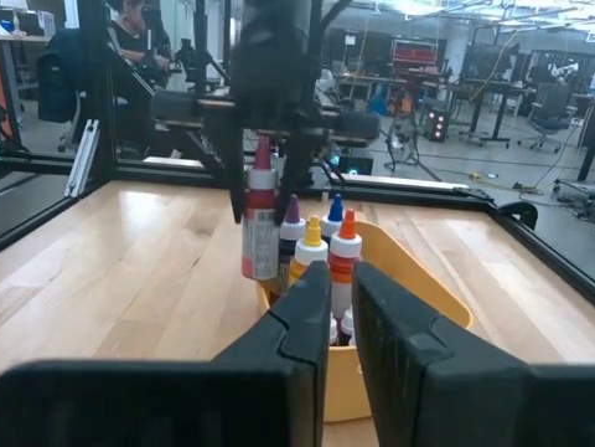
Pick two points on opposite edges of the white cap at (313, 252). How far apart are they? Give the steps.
Physical span: about 2.7 cm
Edges: (295, 251), (327, 254)
Apparent span = sqrt((327 - 295)^2 + (254 - 251)^2) = 32 px
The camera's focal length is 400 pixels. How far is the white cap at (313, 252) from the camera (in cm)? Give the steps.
Distance from the camera = focal length * physical span / apparent span = 400 * 2.7 / 32 = 33.8 cm
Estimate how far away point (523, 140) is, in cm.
456.0
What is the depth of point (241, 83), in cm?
29.5
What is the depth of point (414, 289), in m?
0.358
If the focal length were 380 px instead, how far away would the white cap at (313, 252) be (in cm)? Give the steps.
Distance from the camera = focal length * physical span / apparent span = 380 * 2.7 / 32 = 32.1 cm
